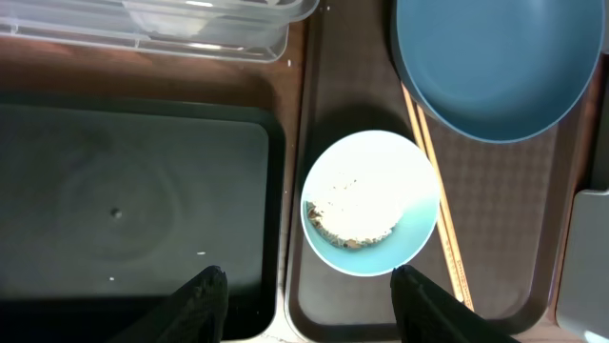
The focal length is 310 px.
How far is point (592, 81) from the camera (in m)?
0.334
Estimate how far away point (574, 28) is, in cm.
28.8
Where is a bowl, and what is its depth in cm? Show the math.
Position in the image: (382, 158)
Endpoints: (318, 255), (421, 151)
Size in the image = sqrt((421 - 318)**2 + (255 - 151)**2) = 146 px
True size ~ 12.0 cm
Depth = focal length * true size / size in the image = 310 * 12.0 / 146 = 25.5 cm
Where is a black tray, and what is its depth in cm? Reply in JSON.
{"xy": [143, 179], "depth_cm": 25.8}
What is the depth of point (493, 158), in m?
0.323
